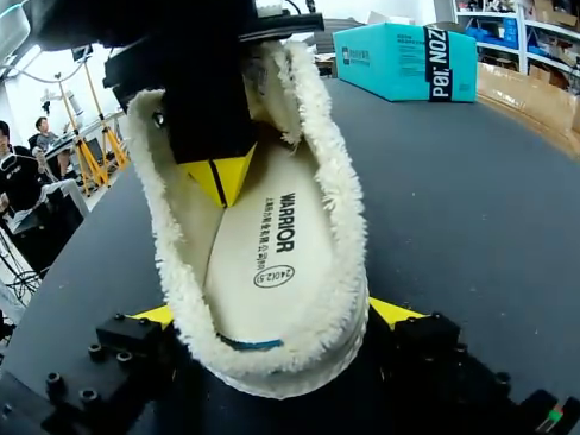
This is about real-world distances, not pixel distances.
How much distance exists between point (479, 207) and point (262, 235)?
0.162m

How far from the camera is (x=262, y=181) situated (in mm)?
139

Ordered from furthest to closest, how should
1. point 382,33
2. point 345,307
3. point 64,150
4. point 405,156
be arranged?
1. point 64,150
2. point 382,33
3. point 405,156
4. point 345,307

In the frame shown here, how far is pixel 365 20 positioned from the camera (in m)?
2.471

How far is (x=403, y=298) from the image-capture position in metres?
0.110

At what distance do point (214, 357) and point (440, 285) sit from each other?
0.112 meters

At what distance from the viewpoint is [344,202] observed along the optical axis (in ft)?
0.255

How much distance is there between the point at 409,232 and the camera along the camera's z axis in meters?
0.145

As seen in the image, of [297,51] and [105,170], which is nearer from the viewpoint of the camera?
[297,51]

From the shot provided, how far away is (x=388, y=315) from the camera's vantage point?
0.090 meters

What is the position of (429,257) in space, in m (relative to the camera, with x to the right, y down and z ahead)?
(0.080, 0.023, 0.127)

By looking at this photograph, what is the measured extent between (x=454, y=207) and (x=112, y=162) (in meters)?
3.686

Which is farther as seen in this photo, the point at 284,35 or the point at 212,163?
the point at 212,163

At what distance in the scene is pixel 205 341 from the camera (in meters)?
0.063

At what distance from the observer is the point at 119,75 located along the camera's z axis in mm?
98

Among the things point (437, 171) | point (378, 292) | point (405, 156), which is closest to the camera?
point (378, 292)

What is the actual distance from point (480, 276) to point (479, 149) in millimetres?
195

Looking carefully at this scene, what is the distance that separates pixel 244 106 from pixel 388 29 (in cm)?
36.4

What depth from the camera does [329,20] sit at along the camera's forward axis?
240.5 centimetres

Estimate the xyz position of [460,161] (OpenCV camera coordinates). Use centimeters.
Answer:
(17.2, -5.4, 20.4)

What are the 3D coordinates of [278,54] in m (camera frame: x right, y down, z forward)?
(-0.004, -0.078, 0.101)

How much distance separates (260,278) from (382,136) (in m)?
0.241

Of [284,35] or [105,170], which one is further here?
[105,170]
